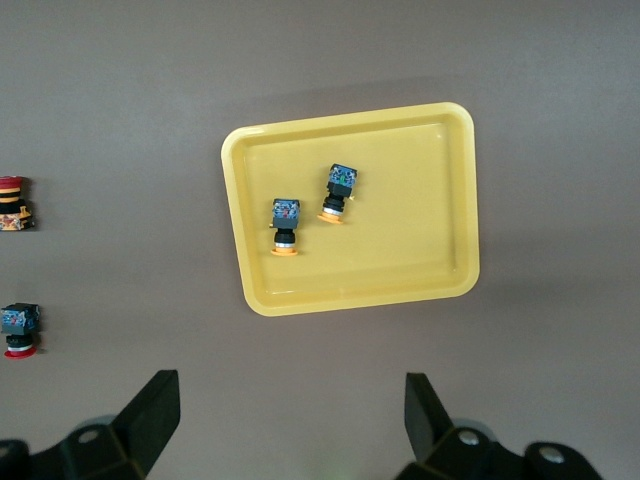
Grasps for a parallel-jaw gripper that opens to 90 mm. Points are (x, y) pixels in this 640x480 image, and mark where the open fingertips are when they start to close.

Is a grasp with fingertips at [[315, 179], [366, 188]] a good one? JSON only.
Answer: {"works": true}

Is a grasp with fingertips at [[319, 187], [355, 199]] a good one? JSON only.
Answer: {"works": true}

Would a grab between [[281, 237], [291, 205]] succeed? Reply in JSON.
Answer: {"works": false, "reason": "too_narrow"}

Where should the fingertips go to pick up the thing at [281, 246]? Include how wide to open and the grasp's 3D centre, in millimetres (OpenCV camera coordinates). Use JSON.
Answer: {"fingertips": [[266, 224], [305, 227]], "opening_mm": 57, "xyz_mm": [-52, -23, 551]}

